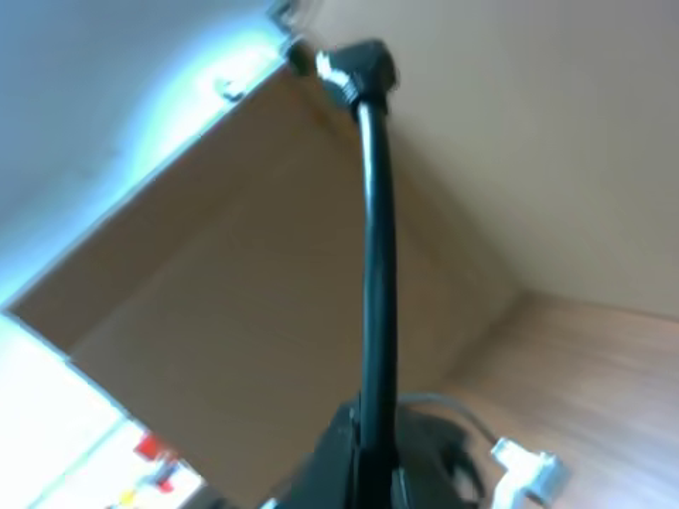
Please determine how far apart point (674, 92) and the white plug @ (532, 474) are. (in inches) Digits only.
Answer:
15.7
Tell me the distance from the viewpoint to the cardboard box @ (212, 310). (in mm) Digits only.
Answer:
925
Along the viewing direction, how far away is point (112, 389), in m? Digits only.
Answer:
0.904
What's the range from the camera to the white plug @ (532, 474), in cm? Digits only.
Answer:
40.0
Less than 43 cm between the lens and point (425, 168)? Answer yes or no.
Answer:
No
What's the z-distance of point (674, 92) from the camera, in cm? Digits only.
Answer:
43.2
